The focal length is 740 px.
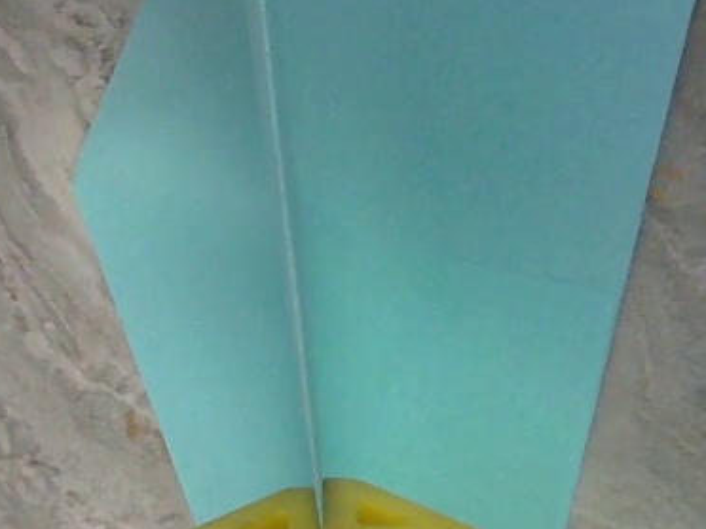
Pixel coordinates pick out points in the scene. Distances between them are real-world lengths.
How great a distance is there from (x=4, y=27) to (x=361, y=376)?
10.8 cm

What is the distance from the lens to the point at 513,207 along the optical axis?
0.110 m

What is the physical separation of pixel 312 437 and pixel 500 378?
0.095 ft

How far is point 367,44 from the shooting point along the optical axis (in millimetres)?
124

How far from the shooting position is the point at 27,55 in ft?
0.481

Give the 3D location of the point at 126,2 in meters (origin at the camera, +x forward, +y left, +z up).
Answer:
(0.142, 0.045, 0.052)

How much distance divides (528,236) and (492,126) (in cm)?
1.8

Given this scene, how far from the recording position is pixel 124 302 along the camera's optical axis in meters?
0.127

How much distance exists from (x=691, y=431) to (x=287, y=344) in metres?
0.057

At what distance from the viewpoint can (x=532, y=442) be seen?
0.335ft

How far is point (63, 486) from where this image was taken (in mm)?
122

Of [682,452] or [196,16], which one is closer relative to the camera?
[682,452]

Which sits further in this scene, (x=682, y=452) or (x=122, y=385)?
(x=122, y=385)

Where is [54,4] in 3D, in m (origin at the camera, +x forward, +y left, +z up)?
(0.148, 0.062, 0.054)

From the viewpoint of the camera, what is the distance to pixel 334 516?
0.268ft

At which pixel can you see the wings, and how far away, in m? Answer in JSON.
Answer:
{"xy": [464, 127], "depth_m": 0.115}

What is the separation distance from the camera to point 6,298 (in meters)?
0.134

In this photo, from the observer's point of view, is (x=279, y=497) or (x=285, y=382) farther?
(x=285, y=382)
